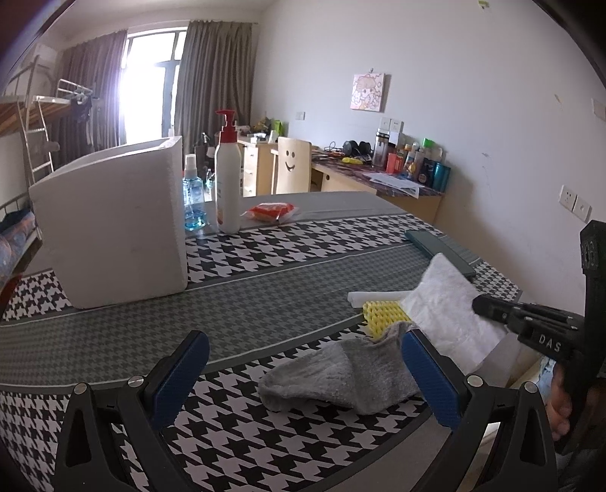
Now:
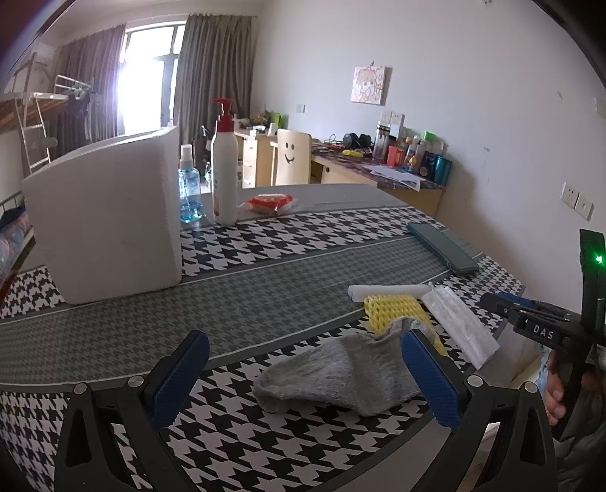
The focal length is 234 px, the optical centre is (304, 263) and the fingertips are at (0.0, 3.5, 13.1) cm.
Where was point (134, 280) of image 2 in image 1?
[140, 285]
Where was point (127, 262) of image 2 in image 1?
[135, 269]
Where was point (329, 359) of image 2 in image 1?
[329, 361]
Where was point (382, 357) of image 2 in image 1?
[380, 359]
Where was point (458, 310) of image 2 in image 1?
[455, 314]
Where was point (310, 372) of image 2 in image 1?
[312, 373]
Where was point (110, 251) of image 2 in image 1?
[119, 258]
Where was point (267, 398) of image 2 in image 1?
[271, 397]
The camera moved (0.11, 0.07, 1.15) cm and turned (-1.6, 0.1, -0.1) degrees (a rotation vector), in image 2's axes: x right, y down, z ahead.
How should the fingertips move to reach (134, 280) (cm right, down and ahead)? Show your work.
In image 1: (140, 285)
Lens distortion: too large to triangulate
Depth by eye ≈ 20.0 cm
Right of the camera ≈ -18.1 cm
Down from the camera ≈ 1.8 cm
Offset = (right, down, depth) - fingertips = (-18.1, 1.8, 20.0) - (0.0, 3.5, 13.1) = (-18.1, -1.7, 6.9) cm
Between the fingers? no
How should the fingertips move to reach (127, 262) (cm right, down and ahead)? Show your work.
In image 1: (135, 269)
Lens distortion: too large to triangulate
Depth by eye ≈ 18.5 cm
Right of the camera ≈ -17.8 cm
Down from the camera ≈ -0.1 cm
Offset = (right, down, depth) - fingertips = (-17.8, -0.1, 18.5) - (0.0, 3.5, 13.1) = (-17.8, -3.6, 5.4) cm
Between the fingers? no
